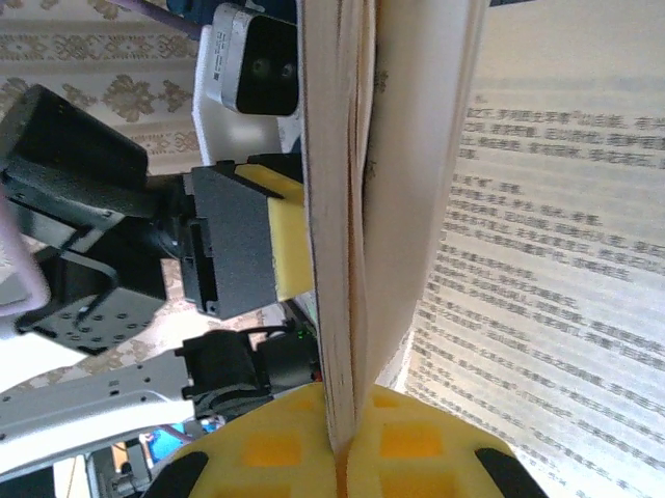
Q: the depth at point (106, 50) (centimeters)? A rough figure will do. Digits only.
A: 58
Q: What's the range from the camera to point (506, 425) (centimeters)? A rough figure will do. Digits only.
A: 20
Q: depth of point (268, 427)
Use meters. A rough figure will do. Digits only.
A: 0.07
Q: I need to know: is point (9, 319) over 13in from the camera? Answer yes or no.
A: no
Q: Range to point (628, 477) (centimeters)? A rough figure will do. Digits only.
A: 15
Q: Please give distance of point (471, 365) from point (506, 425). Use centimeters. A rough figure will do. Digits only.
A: 3
